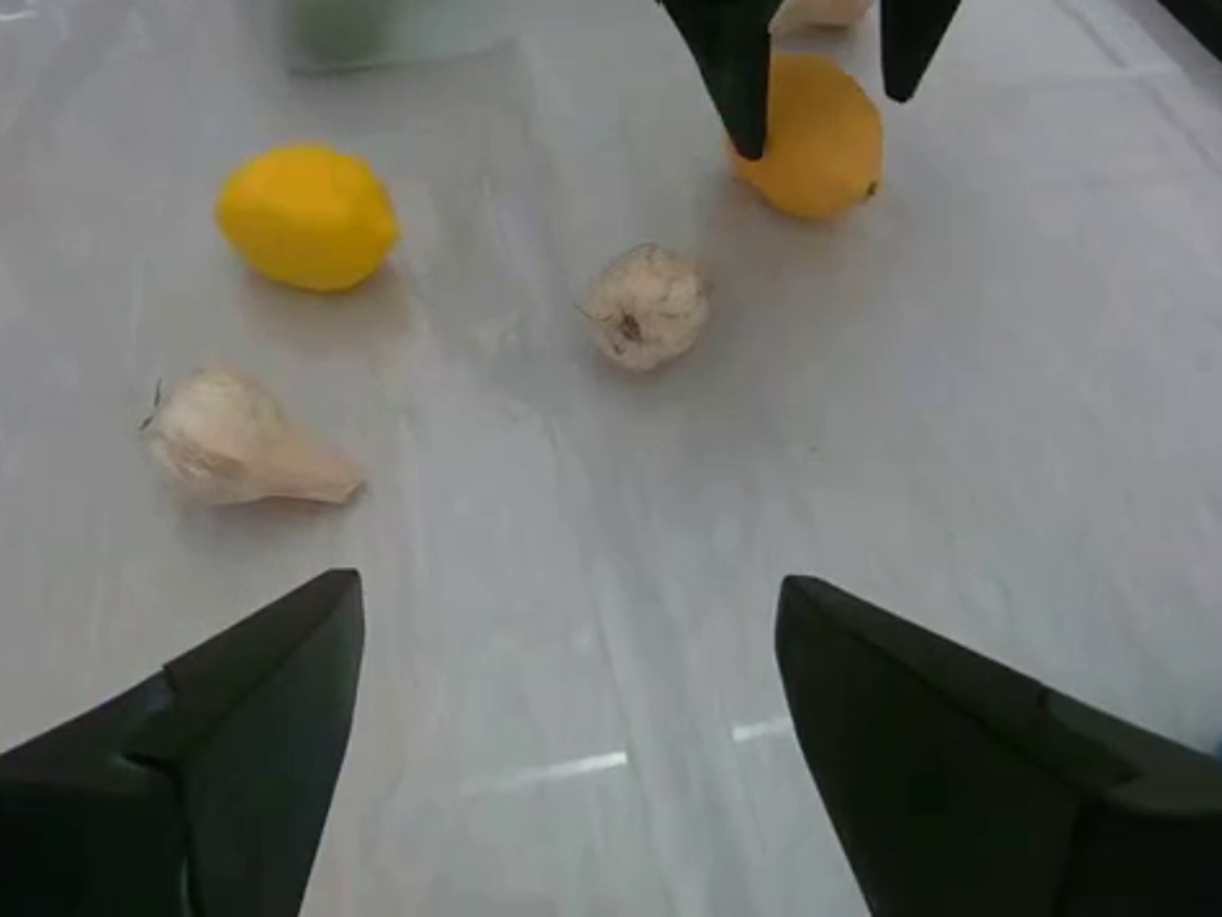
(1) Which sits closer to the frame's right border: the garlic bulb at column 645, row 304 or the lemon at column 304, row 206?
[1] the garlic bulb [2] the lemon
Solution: 1
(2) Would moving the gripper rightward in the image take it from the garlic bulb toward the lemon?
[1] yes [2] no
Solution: 2
